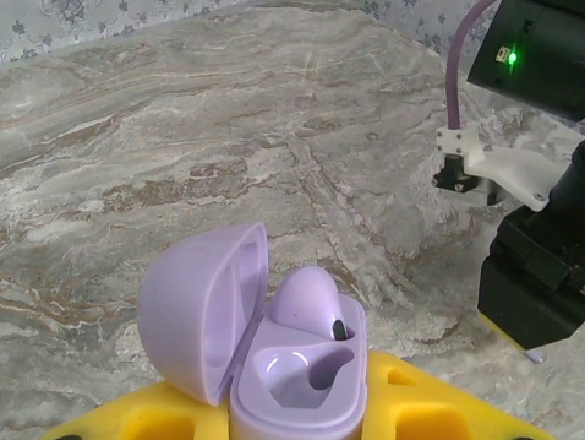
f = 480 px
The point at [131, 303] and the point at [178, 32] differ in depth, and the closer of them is the point at [131, 303].
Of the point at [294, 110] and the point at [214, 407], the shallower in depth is the point at [214, 407].
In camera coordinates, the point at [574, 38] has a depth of 20.1 cm.
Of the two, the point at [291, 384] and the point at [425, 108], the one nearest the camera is the point at [291, 384].
